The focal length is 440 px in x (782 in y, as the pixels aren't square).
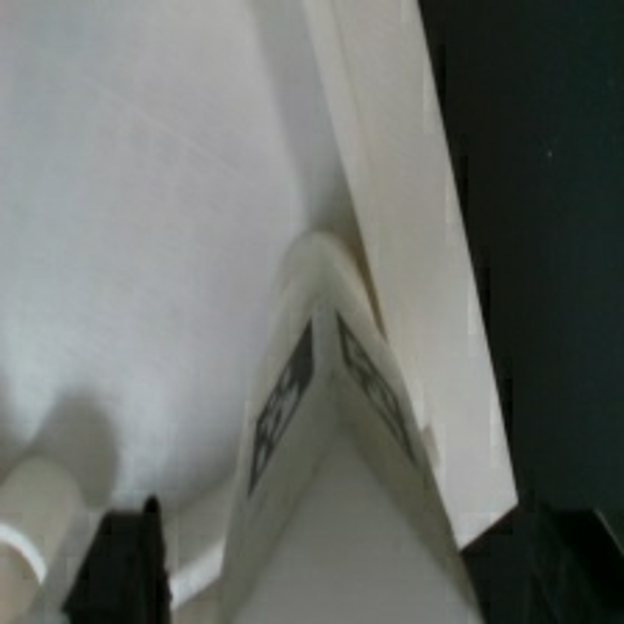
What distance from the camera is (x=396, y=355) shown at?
0.135 meters

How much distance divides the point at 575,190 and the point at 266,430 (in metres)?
0.125

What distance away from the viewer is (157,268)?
0.157m

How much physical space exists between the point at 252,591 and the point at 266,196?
9.8 centimetres

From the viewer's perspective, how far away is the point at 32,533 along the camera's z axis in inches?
5.90

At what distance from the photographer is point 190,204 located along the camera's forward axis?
0.502ft

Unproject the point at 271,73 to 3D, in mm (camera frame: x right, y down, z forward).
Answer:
(-15, -44, 146)

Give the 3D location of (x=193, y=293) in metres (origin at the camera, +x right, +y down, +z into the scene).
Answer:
(-0.044, -0.003, 0.159)

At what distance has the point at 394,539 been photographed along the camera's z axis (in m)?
0.066

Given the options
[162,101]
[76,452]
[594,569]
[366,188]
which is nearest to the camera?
[594,569]

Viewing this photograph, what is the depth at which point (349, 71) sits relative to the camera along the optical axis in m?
0.120

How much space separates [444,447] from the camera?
140 millimetres

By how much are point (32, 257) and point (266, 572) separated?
132 millimetres

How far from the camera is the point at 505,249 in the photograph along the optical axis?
15.9cm

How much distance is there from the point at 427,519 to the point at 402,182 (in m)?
0.065

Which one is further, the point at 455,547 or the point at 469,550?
the point at 469,550

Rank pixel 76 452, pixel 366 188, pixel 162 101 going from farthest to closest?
1. pixel 76 452
2. pixel 162 101
3. pixel 366 188

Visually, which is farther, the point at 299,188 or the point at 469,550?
the point at 469,550

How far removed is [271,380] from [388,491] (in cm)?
5.0

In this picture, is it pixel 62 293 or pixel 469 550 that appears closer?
pixel 62 293

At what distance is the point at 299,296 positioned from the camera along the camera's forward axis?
0.397 feet

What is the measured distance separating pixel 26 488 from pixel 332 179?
0.413ft

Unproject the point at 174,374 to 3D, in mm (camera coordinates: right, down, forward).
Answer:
(-53, 14, 164)
